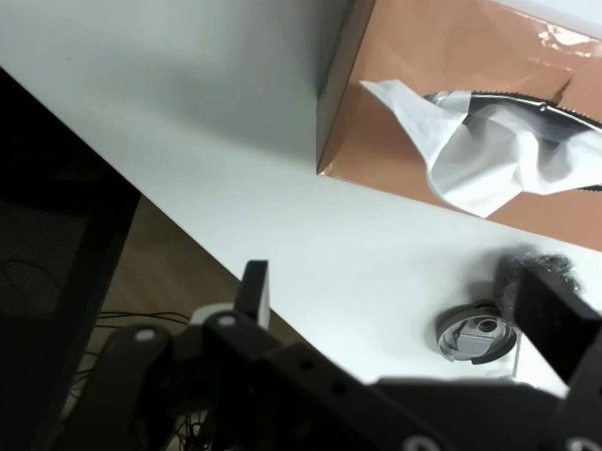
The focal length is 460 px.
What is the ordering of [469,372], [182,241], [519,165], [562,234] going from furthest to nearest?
[182,241]
[469,372]
[562,234]
[519,165]

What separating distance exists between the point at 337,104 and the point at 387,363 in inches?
15.69

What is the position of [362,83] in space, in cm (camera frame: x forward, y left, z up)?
(18.8, -2.5, 5.8)

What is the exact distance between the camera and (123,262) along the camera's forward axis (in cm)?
143.8

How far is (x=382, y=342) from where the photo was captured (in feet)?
1.78

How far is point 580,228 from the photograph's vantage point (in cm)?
29.5

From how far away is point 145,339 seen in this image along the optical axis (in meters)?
0.10

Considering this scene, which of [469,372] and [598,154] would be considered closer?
[598,154]

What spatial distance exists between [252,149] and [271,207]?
0.06 m

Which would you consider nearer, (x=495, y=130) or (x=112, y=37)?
(x=495, y=130)

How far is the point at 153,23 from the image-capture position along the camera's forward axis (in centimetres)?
34.7

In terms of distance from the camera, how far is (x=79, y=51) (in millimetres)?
362

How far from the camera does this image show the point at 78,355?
43.7 centimetres

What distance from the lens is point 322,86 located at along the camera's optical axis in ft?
1.21

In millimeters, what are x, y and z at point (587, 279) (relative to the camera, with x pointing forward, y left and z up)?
(472, -297, -56)

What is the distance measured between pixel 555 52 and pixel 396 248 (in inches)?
10.13

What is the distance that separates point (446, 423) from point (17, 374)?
1.531 feet

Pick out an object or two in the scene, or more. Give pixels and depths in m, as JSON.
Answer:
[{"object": "grey round lid", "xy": [476, 336], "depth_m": 0.510}, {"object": "white tissue", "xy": [490, 160], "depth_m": 0.195}]
